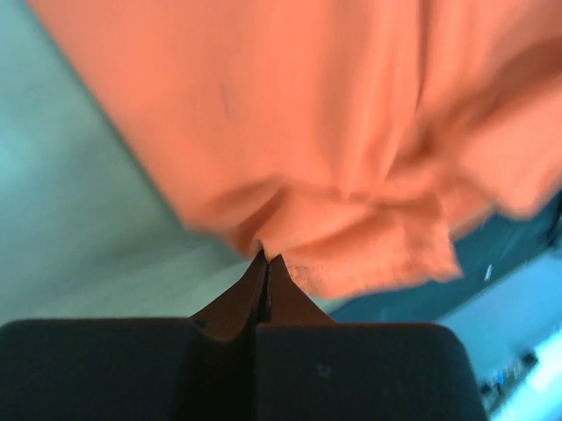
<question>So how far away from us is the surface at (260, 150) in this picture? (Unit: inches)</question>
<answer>5.6 inches from the camera.</answer>
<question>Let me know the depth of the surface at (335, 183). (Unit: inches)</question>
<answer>That's 6.4 inches.</answer>
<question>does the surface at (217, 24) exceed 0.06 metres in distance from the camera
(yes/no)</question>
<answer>Yes</answer>
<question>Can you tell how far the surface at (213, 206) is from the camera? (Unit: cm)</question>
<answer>Estimated at 14.5 centimetres.</answer>
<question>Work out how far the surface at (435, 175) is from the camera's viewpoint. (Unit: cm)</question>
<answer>The depth is 18.7 centimetres.</answer>
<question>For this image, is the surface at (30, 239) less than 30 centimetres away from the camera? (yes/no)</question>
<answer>Yes</answer>
